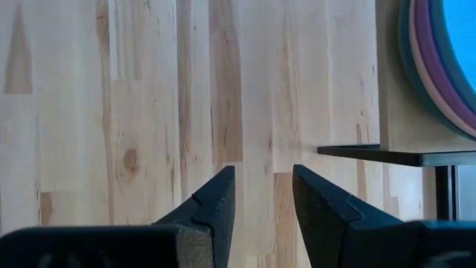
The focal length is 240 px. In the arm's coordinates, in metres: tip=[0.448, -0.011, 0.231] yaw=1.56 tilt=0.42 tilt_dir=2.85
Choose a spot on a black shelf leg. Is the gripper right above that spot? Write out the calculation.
Black shelf leg: at (447, 174)
Where the gripper would land: (229, 155)
Error right in the picture ≈ 0.344 m
Error up in the picture ≈ -0.029 m
Picture right, in the arm's axes = (cos(yaw), sin(yaw)) = (cos(1.56), sin(1.56)) = (0.011, 1.000)
Picture up, in the arm's axes = (-sin(yaw), cos(yaw)) = (-1.000, 0.011)
Move = error right · picture right + error up · picture up = 0.344 · (0.011, 1.000) + (-0.029) · (-1.000, 0.011) = (0.033, 0.344) m
New position = tip + move = (0.448, -0.011) + (0.033, 0.344) = (0.481, 0.333) m
Distance to move = √(0.033² + 0.344²) = 0.346 m
Lined up (within 0.02 m)? 0.346 ≥ 0.02, so no
